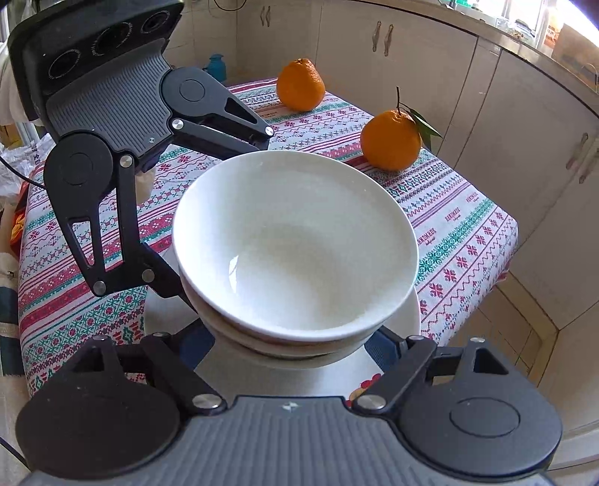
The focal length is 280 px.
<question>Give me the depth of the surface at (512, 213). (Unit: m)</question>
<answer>Maybe 0.732 metres.</answer>
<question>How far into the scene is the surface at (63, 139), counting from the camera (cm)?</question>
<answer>10.0 centimetres or so.</answer>
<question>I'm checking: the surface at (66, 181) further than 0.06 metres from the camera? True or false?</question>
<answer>True.</answer>
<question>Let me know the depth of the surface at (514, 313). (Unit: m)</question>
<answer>About 0.819 metres from the camera.</answer>
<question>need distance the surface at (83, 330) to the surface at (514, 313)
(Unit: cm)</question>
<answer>I'd say 124.5 centimetres.</answer>
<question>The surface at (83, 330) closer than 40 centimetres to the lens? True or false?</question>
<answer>True.</answer>
